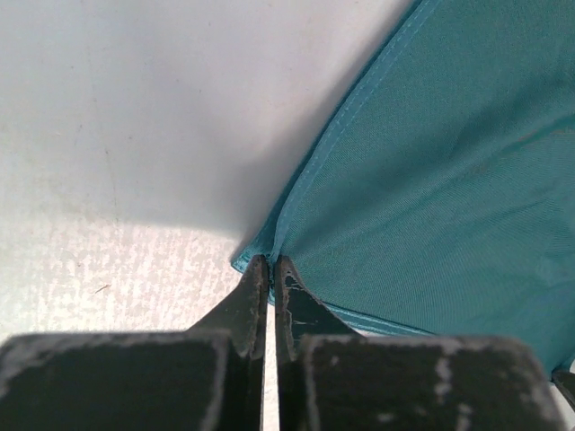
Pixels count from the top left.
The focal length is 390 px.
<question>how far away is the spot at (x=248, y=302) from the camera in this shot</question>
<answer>9.5 centimetres.</answer>
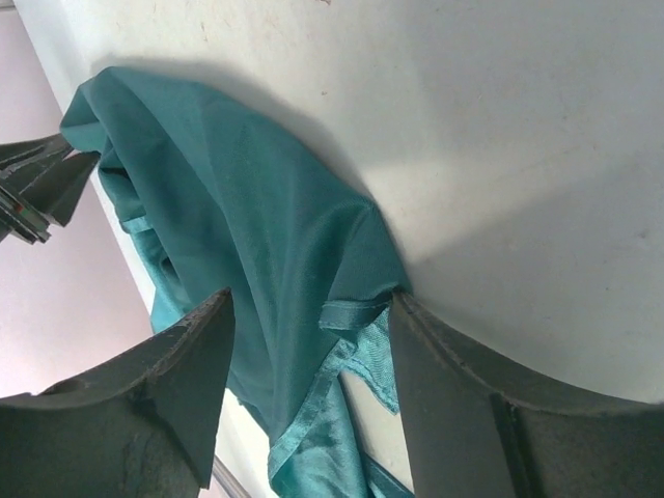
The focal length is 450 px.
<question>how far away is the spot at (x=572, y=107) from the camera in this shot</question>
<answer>8.6 centimetres.</answer>
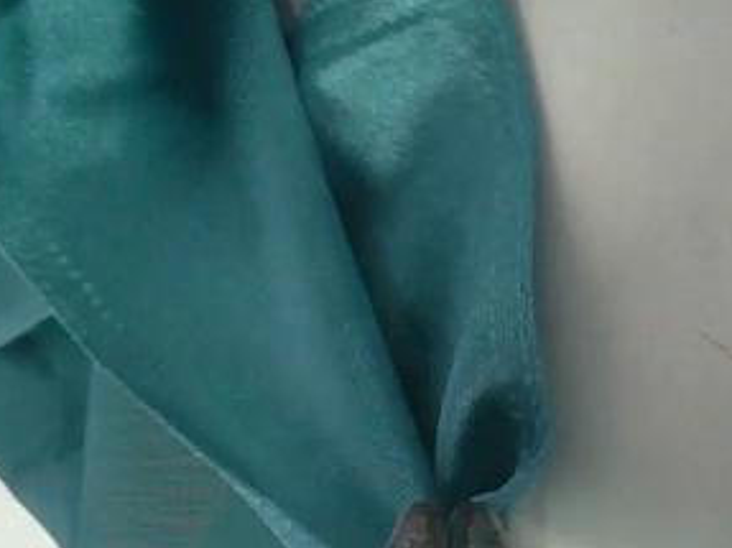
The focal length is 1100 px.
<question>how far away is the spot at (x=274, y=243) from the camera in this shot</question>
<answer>16.3 centimetres.</answer>
